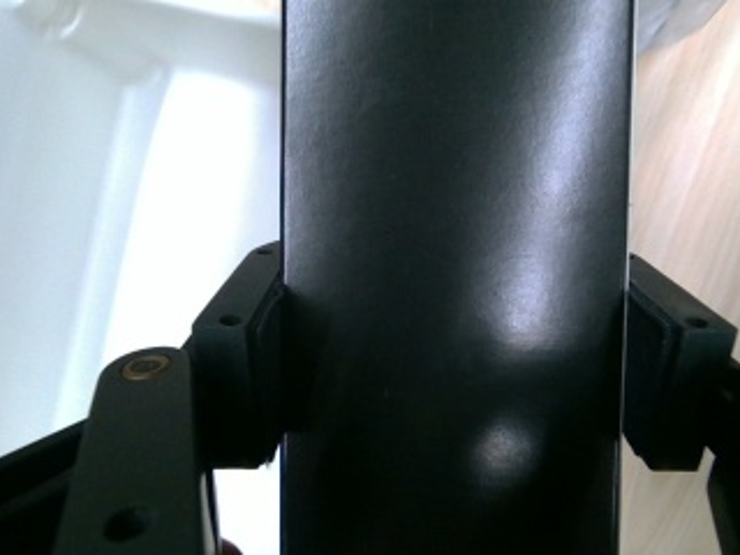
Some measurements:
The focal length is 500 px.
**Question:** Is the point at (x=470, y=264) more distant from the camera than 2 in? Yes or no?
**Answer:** Yes

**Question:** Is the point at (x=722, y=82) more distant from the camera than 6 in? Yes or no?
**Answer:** Yes

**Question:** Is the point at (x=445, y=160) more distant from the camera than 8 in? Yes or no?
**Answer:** No

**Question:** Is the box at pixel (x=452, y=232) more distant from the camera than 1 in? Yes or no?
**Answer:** Yes

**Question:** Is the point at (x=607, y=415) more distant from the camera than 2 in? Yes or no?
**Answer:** Yes

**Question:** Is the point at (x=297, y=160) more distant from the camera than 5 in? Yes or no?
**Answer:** No

